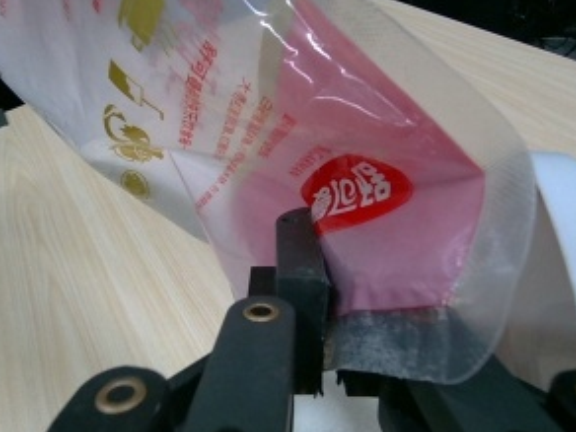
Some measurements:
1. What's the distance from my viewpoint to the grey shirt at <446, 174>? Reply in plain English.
The camera can't see the grey shirt from here.
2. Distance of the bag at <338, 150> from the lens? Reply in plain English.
Looks like 93 millimetres.
